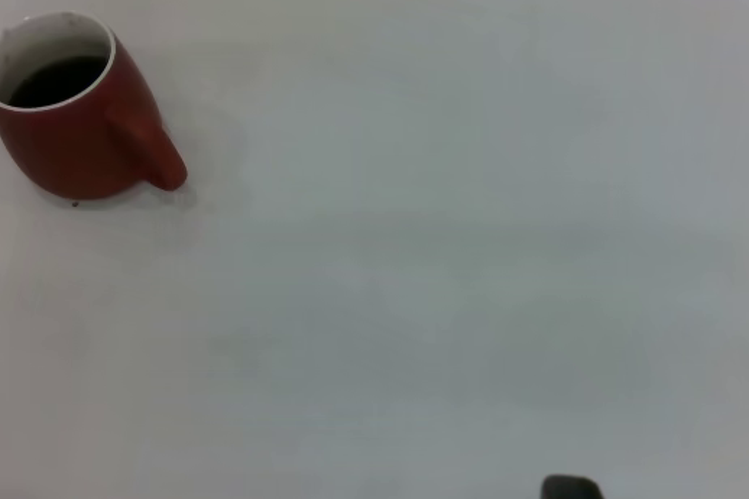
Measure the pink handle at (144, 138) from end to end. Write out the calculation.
Physical size ≈ 6.0 cm
Edges: (125, 107), (174, 189)
Apparent size = √((174 - 125)² + (189 - 107)²) = 96 px
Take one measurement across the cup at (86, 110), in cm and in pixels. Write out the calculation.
Physical size ≈ 9.4 cm
Edges: (8, 149), (143, 82)
Apparent size = √((143 - 8)² + (149 - 82)²) = 151 px
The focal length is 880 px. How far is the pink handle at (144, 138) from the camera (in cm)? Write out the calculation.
Distance from the camera = focal length · physical size / apparent size = 880 · 6.0 / 96 = 55.0 cm
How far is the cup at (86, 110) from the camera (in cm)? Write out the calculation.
Distance from the camera = focal length · physical size / apparent size = 880 · 9.4 / 151 = 54.8 cm
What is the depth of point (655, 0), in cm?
66.4
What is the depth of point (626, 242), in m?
0.561
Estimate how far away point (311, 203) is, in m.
0.575
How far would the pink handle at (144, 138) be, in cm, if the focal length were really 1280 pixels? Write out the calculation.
Distance from the camera = focal length · physical size / apparent size = 1280 · 6.0 / 96 = 80.0 cm
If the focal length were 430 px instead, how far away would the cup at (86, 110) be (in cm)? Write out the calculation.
Distance from the camera = focal length · physical size / apparent size = 430 · 9.4 / 151 = 26.8 cm
